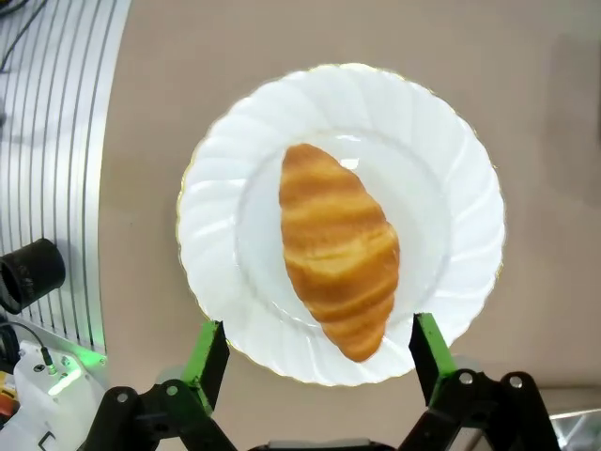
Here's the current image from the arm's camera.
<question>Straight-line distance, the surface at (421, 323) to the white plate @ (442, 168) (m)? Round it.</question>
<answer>0.12</answer>
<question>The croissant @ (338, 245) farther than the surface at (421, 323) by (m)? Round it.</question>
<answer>0.06</answer>
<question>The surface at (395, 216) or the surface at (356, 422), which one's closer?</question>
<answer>surface at (395, 216)</answer>
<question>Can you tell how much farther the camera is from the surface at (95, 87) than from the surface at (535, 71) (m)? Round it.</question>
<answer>0.18</answer>
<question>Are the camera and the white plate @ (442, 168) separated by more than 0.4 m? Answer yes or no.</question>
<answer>No.</answer>
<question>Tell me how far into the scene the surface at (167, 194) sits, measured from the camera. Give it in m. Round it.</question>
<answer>0.23</answer>
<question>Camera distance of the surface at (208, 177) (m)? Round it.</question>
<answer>0.21</answer>
